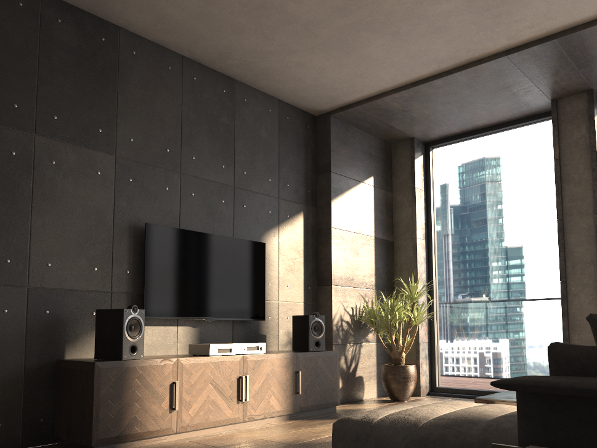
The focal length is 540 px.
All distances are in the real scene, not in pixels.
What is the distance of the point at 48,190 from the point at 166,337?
4.52 ft

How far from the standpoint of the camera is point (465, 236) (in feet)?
20.4

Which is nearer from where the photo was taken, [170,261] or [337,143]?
[170,261]

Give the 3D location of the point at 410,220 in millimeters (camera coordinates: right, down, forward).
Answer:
(1318, -39, 6425)

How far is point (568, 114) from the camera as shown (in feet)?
17.8

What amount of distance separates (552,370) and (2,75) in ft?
11.8

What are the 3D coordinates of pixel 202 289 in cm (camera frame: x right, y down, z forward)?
(-79, 54, 444)

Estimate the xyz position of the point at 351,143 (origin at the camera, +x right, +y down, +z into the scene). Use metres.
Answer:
(0.59, -0.88, 6.13)

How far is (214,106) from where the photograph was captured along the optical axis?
4.94 meters

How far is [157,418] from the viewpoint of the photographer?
346cm

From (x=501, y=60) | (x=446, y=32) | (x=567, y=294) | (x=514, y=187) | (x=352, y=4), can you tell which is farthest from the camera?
(x=514, y=187)

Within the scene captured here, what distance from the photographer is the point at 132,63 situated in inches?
172

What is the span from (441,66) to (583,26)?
1.13 metres

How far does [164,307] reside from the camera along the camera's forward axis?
414cm

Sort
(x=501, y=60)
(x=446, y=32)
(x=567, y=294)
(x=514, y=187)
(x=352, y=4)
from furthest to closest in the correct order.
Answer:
(x=514, y=187), (x=567, y=294), (x=501, y=60), (x=446, y=32), (x=352, y=4)

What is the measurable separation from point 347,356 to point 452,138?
9.33 ft

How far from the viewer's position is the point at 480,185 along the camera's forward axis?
20.3ft

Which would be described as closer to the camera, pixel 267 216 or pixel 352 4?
pixel 352 4

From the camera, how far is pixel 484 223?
609 centimetres

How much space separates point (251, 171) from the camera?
5.18 metres

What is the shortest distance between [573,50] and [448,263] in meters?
2.58

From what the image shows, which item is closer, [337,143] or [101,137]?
[101,137]

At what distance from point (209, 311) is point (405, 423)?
8.39 feet
